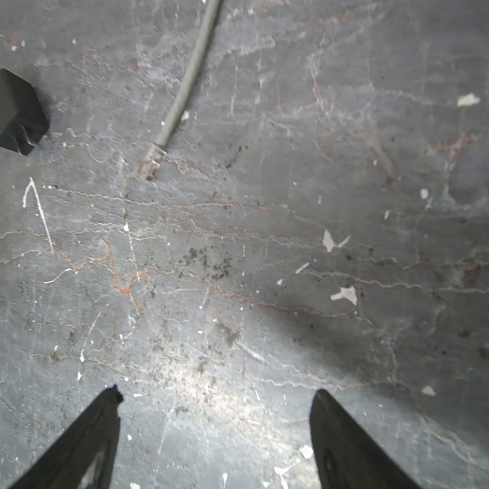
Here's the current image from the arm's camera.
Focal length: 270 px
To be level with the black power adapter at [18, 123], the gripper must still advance 17.0 cm.
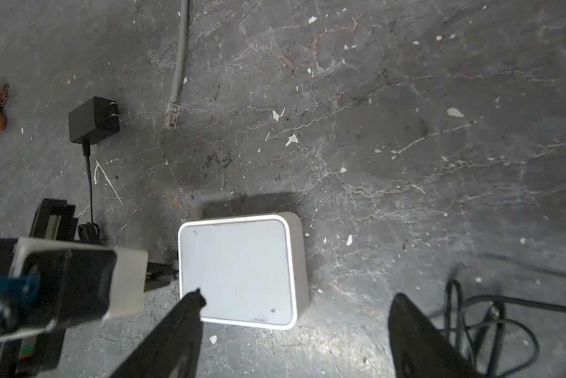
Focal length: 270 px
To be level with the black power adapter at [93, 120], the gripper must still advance 21.8 cm.
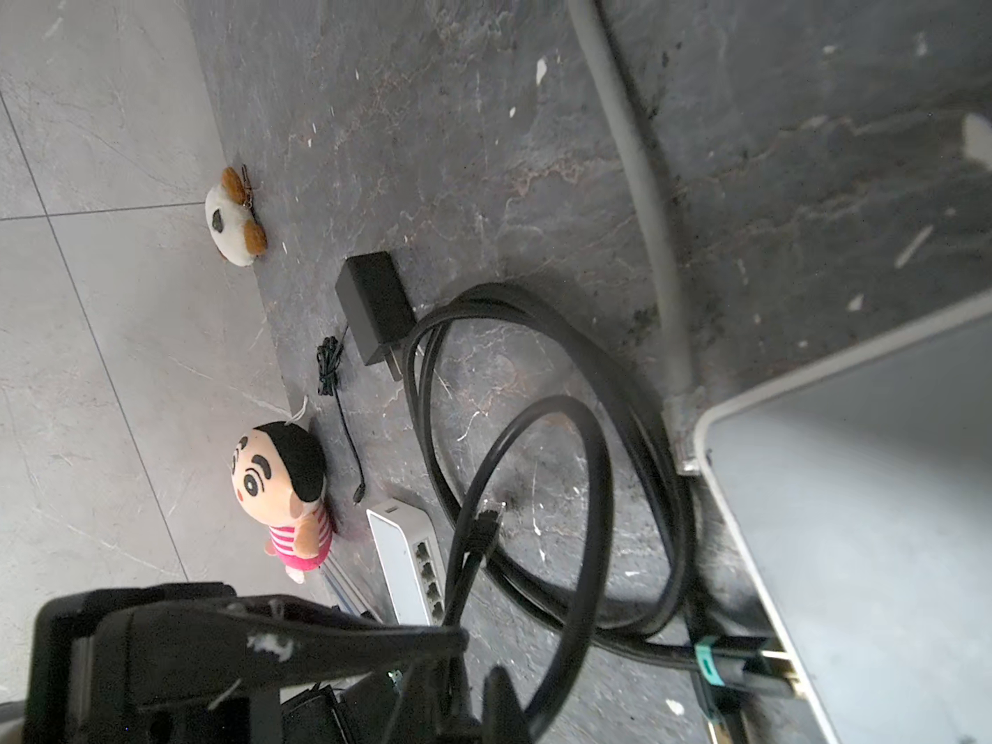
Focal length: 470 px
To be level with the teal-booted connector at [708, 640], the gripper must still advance 3.6 cm.
